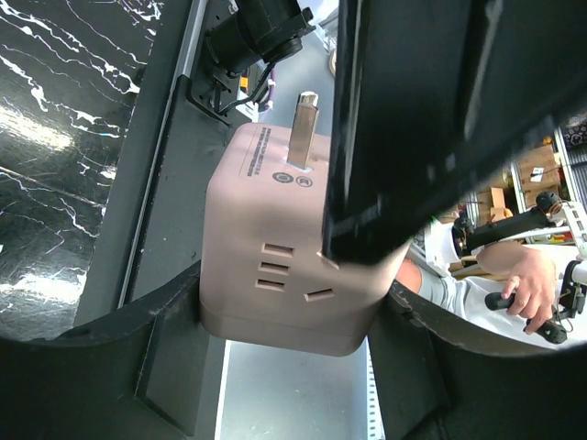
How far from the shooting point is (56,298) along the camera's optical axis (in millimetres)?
285

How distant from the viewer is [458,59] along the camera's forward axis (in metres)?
0.061

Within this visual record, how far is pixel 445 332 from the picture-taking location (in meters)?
0.076

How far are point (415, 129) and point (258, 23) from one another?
0.397 m

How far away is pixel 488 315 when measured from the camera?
0.977 m

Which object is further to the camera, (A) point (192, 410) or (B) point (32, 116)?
(B) point (32, 116)

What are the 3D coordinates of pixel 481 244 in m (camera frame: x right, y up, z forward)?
(0.479, -0.054, 0.910)

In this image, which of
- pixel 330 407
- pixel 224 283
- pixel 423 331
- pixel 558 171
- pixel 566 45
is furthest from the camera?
pixel 558 171

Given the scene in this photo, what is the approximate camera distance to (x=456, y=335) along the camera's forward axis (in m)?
0.075

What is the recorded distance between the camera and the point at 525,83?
0.060 m

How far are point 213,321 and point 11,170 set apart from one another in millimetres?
265

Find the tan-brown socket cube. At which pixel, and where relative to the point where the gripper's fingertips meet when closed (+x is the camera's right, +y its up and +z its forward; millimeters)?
[275,265], offset (-3, 8, -53)

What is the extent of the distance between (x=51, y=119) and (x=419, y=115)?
343 millimetres

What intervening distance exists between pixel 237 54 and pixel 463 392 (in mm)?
468

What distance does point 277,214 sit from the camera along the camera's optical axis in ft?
0.286

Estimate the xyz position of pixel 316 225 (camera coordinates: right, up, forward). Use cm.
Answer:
(0.5, -0.1, 8.8)

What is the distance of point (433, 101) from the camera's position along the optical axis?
6.4 cm

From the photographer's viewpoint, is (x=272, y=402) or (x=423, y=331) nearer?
(x=423, y=331)
